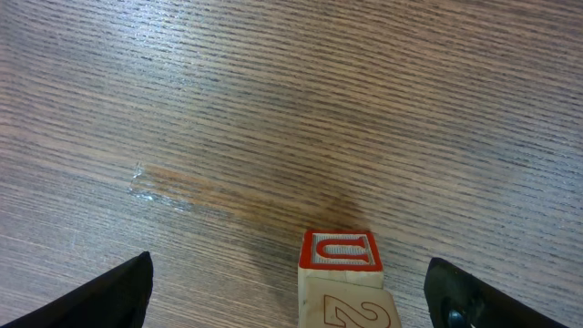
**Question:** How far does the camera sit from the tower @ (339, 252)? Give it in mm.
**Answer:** 114 mm

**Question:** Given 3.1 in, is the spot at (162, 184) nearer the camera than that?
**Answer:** no

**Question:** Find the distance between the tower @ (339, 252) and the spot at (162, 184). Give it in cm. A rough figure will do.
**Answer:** 8 cm

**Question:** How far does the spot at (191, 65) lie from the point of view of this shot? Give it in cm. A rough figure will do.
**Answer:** 12 cm

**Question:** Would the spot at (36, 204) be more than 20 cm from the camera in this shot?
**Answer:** no

